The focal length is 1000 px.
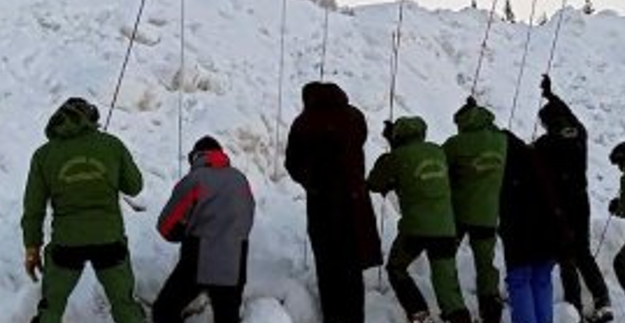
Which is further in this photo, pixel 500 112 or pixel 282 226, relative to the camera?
pixel 500 112

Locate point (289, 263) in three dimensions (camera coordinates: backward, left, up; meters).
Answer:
(-8.07, 0.19, -0.82)

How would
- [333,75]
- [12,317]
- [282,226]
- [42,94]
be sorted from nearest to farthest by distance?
[12,317] → [282,226] → [42,94] → [333,75]

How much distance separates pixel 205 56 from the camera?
1224 centimetres

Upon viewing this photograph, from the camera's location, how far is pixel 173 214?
22.6 ft

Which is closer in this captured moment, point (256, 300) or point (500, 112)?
point (256, 300)

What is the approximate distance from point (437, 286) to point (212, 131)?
12.1ft

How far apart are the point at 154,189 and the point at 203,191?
101 inches

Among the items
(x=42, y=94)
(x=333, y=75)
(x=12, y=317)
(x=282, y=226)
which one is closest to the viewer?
(x=12, y=317)

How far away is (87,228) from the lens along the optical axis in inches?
253

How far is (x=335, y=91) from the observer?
25.2 feet

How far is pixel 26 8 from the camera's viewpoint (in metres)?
13.1

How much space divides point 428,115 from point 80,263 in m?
7.70

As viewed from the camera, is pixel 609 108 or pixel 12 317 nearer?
pixel 12 317

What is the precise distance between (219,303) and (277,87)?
18.8ft

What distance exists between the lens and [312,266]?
8.10m

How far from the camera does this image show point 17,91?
1089cm

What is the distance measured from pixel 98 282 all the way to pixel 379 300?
2232 mm

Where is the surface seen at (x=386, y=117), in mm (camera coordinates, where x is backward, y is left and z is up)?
(-12776, -950, 563)

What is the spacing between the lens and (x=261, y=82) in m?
12.2

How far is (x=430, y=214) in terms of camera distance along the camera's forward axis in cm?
754

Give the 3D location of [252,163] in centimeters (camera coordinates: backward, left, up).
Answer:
(-1029, 62, -2)

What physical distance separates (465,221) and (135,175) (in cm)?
268
